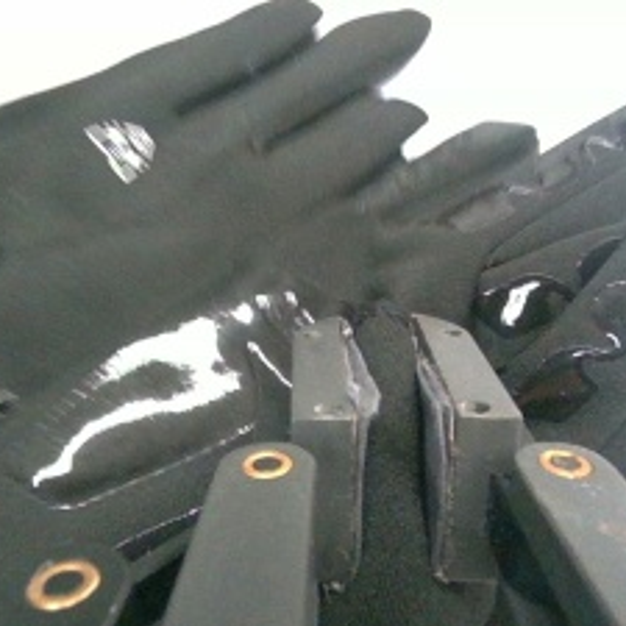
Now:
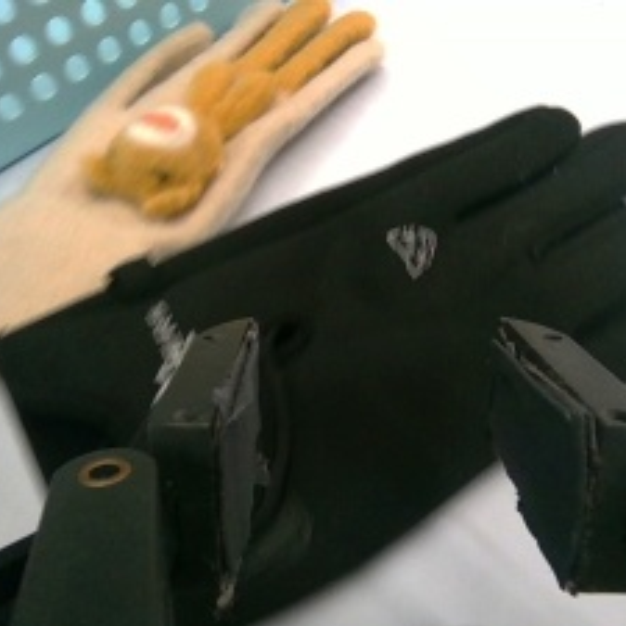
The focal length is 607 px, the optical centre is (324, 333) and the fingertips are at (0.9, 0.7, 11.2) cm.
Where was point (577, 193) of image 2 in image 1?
[313, 83]
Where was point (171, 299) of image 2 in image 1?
out of view
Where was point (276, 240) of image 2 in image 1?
out of view
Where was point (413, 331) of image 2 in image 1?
[116, 236]
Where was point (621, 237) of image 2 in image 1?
[356, 126]
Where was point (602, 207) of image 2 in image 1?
[338, 96]
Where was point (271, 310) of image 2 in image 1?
out of view
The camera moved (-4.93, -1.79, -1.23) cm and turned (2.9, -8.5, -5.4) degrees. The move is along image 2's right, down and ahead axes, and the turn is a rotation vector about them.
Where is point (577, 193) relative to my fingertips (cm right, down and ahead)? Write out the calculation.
In image 1: (313, 83)
Lens distortion: small
With the camera's turn undone = (313, 83) rotated by (-2.9, 8.5, 5.4) degrees = (425, 120)
Disparity in x = 425 − 577 = -152 px
Pixels from centre = 425 − 324 = 101 px
Depth = (focal length × move right − pixels from centre × move ahead) ÷ disparity = (607 × (-4.93) − 101 × (-1.23)) ÷ (-152) = (-2992.51 − (-124.23)) ÷ (-152) = -2868.28 ÷ (-152) = 18.9 cm
Right of the camera = (x − centre x) × depth ÷ focal length = (577 − 324) × 18.9 ÷ 607 = 7.9 cm
Down from the camera = (y − centre y) × depth ÷ focal length = (193 − 333) × 18.9 ÷ 607 = -4.4 cm
From the fingertips = (right, down, depth) − fingertips = (7.9, -4.4, 18.9) − (0.9, 0.7, 11.2) = (7.0, -5.1, 7.7) cm
Would the fingertips close on that exact spot? no
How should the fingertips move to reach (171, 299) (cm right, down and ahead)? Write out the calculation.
In image 1: out of view, so can't triangulate
Depth ≈ 15.8 cm
Right of the camera = (x − centre x) × depth ÷ focal length = (171 − 324) × 15.8 ÷ 607 = -4.0 cm
Down from the camera = (y − centre y) × depth ÷ focal length = (299 − 333) × 15.8 ÷ 607 = -0.9 cm
From the fingertips = (right, down, depth) − fingertips = (-4.0, -0.9, 15.8) − (0.9, 0.7, 11.2) = (-4.9, -1.6, 4.6) cm
Would the fingertips close on that exact spot? no
